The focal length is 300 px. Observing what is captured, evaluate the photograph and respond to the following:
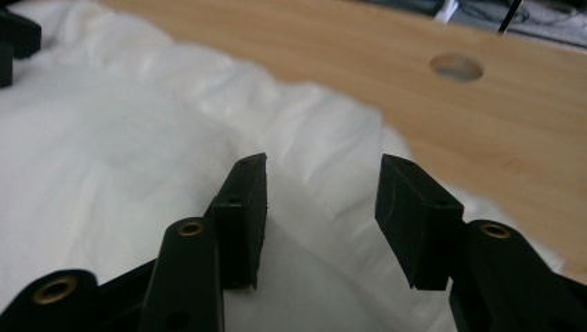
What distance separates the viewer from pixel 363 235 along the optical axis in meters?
0.165

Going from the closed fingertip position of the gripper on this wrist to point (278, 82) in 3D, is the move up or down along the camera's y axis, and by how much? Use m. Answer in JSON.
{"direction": "up", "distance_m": 0.085}

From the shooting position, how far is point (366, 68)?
0.960ft

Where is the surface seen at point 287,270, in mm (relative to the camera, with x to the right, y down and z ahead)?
(-3, 51, 146)

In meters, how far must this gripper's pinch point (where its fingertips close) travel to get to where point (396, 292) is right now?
0.072

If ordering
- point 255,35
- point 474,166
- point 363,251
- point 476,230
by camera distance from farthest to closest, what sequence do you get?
point 255,35, point 474,166, point 363,251, point 476,230

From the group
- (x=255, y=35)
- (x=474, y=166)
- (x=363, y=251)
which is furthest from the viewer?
(x=255, y=35)

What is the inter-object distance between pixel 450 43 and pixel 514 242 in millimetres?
316

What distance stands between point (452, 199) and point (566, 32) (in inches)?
76.77

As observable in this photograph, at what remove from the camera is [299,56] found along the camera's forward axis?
0.309 meters

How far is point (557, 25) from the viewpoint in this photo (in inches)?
57.48

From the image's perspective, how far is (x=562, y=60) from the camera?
0.961ft

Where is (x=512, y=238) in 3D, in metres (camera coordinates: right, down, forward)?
(0.048, 0.016, 0.065)

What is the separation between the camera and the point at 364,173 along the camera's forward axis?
0.188m

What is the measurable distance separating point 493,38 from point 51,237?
0.426m

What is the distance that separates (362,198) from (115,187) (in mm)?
152

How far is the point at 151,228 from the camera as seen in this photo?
0.169 m

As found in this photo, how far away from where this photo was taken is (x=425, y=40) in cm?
32.2

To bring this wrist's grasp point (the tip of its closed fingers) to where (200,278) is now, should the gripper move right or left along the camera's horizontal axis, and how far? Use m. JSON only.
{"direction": "left", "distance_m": 0.026}

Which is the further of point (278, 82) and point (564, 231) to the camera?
point (278, 82)

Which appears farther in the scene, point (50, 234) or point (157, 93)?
point (157, 93)

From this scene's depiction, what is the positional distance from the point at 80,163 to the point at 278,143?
0.437 feet

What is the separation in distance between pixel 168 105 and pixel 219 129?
54 mm

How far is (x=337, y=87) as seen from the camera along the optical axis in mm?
275

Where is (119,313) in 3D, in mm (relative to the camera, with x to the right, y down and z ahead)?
(-36, 30, 61)

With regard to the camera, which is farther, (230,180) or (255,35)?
(255,35)

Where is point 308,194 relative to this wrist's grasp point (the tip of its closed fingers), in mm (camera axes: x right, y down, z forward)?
(0, 11, 74)
